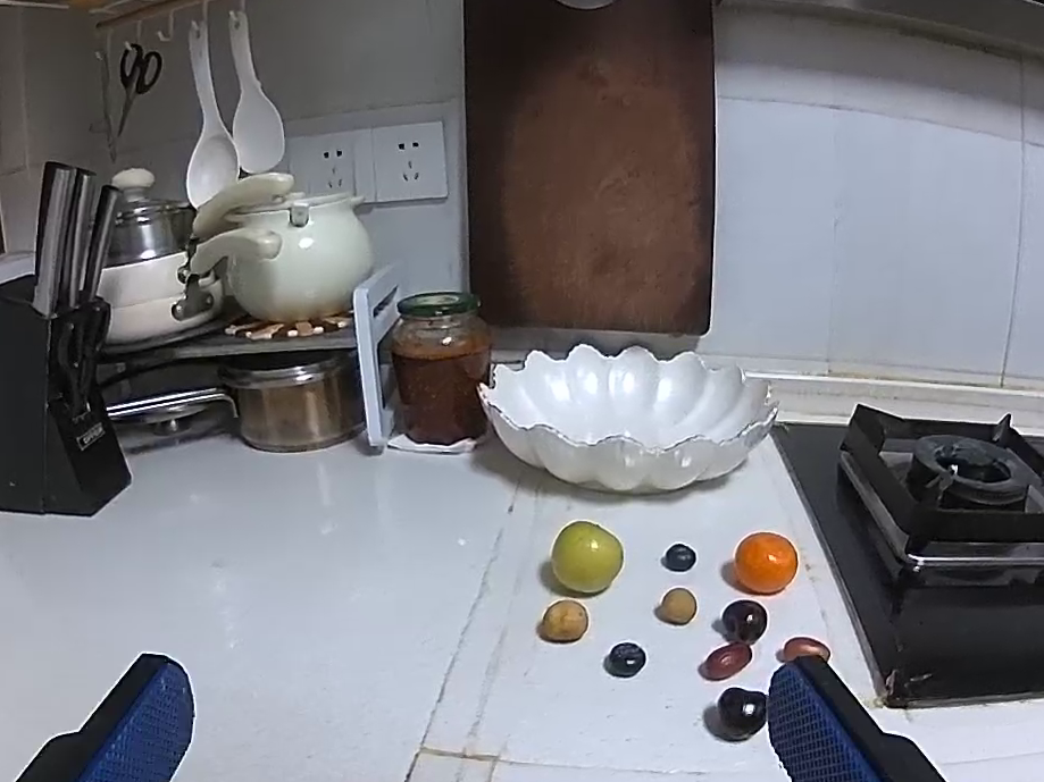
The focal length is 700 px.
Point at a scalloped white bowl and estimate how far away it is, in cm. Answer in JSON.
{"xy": [692, 419], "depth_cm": 71.3}
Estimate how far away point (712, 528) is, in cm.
53.2
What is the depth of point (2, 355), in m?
0.530
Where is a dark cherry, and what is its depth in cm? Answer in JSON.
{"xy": [743, 619], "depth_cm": 39.5}
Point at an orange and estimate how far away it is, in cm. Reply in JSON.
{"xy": [768, 557], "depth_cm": 43.6}
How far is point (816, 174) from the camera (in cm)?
65.6
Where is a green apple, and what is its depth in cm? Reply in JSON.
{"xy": [585, 557], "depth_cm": 44.4}
